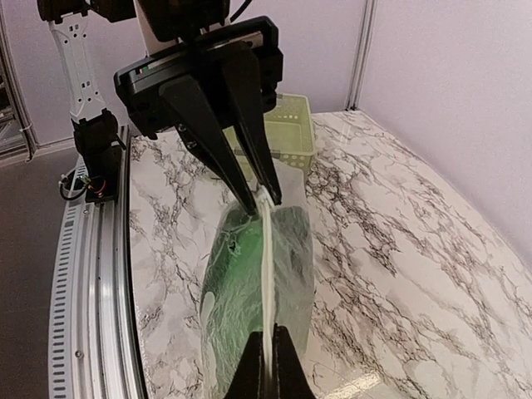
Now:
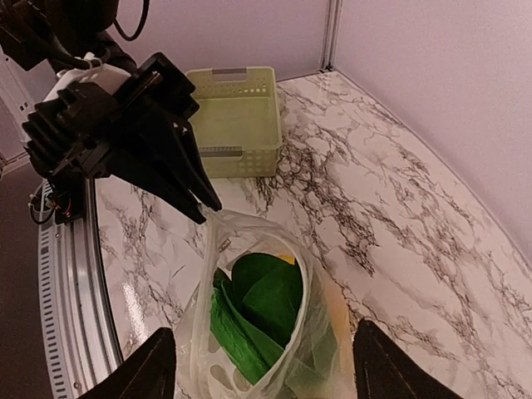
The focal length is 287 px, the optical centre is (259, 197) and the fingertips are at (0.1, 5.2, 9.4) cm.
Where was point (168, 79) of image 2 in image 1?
[267, 47]
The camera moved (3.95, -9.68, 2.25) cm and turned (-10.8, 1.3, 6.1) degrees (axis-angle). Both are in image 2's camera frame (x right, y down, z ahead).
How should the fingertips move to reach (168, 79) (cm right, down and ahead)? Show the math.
Same point in image 1: (267, 47)
Lens distortion: too large to triangulate
Estimated depth ≈ 18.2 cm
Right of the camera ≈ -6.3 cm
Down from the camera ≈ -8.2 cm
Offset = (right, down, depth) - fingertips = (-6.3, -8.2, 18.2) - (0.1, 5.2, 9.4) = (-6.4, -13.4, 8.8) cm
Between the fingers? no
